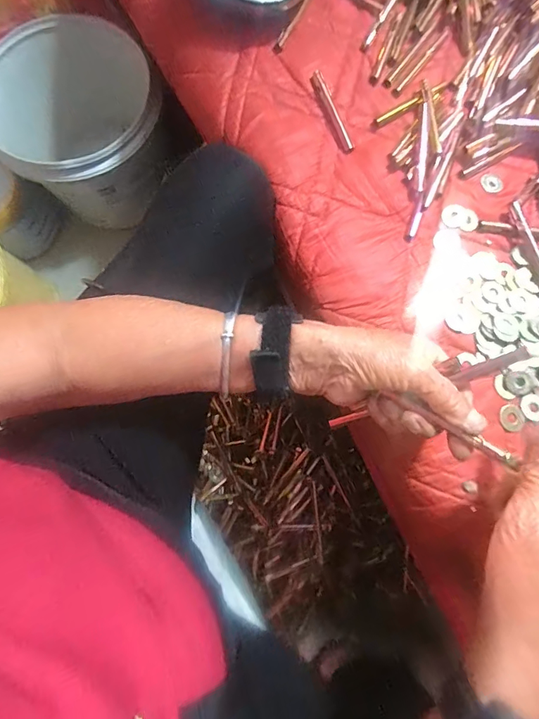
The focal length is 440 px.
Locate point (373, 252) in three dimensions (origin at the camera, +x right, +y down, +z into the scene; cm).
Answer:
(9.7, -10.2, 39.5)

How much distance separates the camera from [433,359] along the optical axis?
0.329 metres

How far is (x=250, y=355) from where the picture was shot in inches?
12.45

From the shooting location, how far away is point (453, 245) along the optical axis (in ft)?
1.309

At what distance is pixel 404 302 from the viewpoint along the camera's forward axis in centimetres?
39.1

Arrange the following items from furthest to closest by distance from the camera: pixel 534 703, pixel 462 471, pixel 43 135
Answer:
pixel 43 135
pixel 462 471
pixel 534 703

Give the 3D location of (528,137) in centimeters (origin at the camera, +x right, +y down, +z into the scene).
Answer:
(25.6, -22.0, 40.3)

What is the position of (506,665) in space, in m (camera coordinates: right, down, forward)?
(0.127, 0.159, 0.263)

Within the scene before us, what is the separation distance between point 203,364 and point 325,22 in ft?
1.260

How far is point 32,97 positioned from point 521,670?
95.5 cm

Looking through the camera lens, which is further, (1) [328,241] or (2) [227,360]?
(1) [328,241]

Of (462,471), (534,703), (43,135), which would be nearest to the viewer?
(534,703)

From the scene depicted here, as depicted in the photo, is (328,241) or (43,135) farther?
(43,135)

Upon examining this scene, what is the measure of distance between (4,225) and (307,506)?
0.647 meters

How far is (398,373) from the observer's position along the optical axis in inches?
11.84

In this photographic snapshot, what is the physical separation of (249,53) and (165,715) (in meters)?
0.544

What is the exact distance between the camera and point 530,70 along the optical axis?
39.5 cm

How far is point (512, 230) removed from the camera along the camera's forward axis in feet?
1.307

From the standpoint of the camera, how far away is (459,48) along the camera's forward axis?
0.419 m

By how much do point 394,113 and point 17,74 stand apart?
645 millimetres

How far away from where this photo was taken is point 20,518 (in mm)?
266

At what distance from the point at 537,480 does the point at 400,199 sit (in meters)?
0.259

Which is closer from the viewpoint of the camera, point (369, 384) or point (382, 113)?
point (369, 384)
